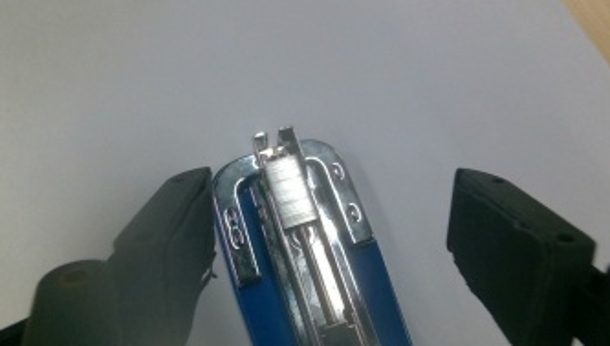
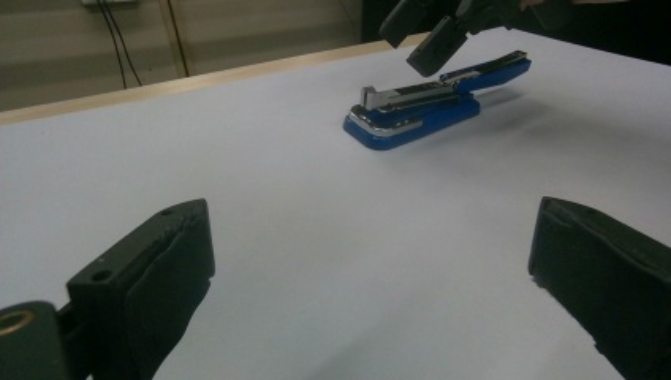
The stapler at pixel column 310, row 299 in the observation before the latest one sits 12.5 centimeters from the camera.
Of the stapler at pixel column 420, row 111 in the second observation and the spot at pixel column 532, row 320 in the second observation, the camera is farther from the stapler at pixel column 420, row 111 in the second observation.
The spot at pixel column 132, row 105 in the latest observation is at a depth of 33.7 centimeters.
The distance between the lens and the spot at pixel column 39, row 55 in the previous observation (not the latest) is 18.5 centimeters.
